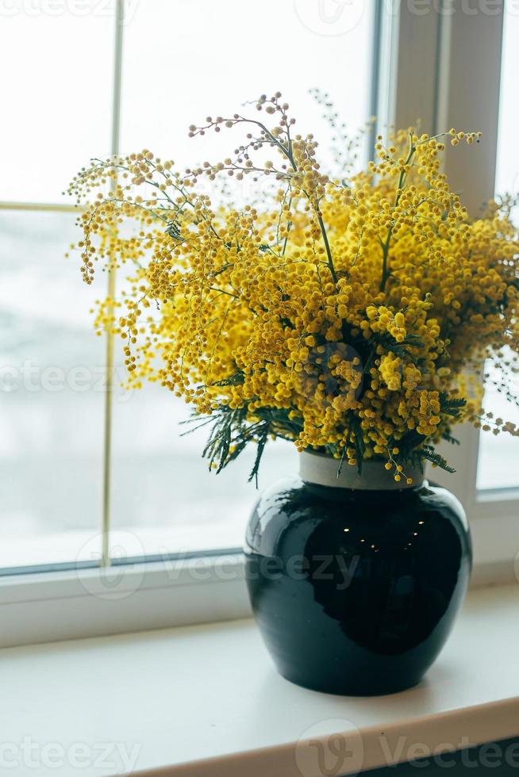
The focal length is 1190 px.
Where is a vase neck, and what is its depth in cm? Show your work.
Position in the image: (350, 474)
Edge pixels: (299, 468), (421, 482)
Size in the image = √((421 - 299)² + (482 - 468)²) = 123 px
Real size ≈ 10.8 cm
Depth = focal length × real size / size in the image = 1190 × 10.8 / 123 = 104.5 cm
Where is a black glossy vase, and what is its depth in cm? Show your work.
Position in the image: (355, 576)
Edge pixels: (347, 467), (362, 695)
Size in the image = √((362 - 347)² + (695 - 467)²) = 228 px
Real size ≈ 20.0 cm
Depth = focal length × real size / size in the image = 1190 × 20.0 / 228 = 104.4 cm
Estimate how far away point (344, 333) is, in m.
0.995
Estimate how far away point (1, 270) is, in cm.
113.8
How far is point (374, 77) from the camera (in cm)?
127.9
